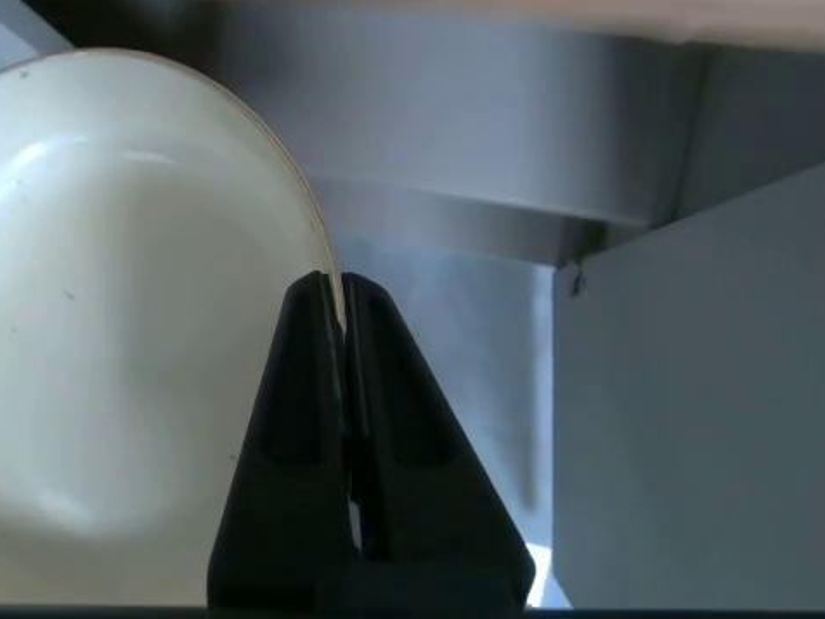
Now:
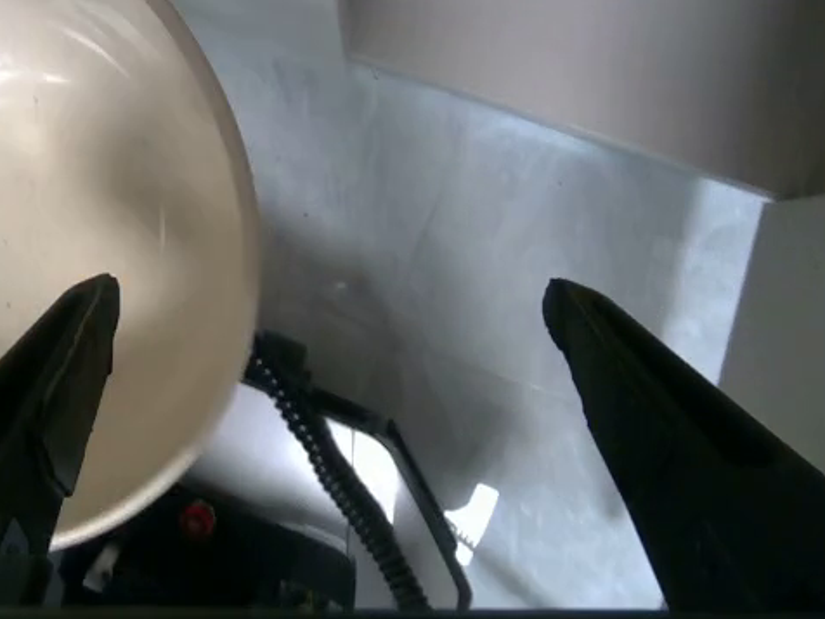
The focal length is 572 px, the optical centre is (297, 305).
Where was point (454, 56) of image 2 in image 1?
[343, 218]
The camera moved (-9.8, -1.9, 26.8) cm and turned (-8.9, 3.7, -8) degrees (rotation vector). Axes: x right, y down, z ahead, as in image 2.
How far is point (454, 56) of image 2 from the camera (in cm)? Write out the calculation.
Same point in image 1: (343, 218)
Lens distortion: small
Without the rotation = (343, 218) rotated by (8.9, -3.7, 8) degrees = (325, 130)
Shift in x = 325 − 454 = -129 px
Pixels from centre = 325 − 297 = 28 px
Depth = (focal length × move right − pixels from centre × move ahead) ÷ shift = (572 × (-9.8) − 28 × 26.8) ÷ (-129) = (-5605.6 − 750.4) ÷ (-129) = -6356 ÷ (-129) = 49.3 cm
